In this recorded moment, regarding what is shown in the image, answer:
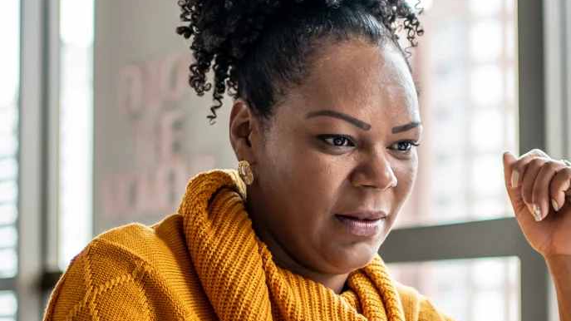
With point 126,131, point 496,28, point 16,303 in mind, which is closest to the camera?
point 496,28

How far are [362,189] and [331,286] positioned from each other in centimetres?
14

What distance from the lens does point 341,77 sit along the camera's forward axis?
4.36 ft

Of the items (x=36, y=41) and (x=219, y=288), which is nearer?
(x=219, y=288)

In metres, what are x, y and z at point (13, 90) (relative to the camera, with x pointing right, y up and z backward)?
(-1.00, 0.26, -4.37)

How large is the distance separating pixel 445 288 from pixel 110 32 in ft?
4.26

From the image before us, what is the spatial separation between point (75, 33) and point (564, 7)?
2.27 m

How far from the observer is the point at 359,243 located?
1.33 metres

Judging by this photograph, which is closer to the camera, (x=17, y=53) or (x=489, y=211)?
(x=489, y=211)

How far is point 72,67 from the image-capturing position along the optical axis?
4057 mm

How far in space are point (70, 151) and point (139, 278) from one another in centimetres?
293

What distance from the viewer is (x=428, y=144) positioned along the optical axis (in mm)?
2624

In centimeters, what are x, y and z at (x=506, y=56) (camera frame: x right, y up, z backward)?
(46, 22, -235)

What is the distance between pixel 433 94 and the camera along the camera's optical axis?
261 centimetres

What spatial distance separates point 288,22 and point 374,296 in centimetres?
35

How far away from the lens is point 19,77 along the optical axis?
4.16m

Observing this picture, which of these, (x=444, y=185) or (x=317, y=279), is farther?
(x=444, y=185)

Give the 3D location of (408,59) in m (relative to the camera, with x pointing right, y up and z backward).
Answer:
(0.16, 0.13, -1.46)

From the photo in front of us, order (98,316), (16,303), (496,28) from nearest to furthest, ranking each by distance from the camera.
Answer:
1. (98,316)
2. (496,28)
3. (16,303)

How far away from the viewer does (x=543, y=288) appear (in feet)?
6.92

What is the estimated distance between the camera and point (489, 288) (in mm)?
2425

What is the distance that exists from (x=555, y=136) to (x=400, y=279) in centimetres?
73

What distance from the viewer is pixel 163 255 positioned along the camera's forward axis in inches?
49.7
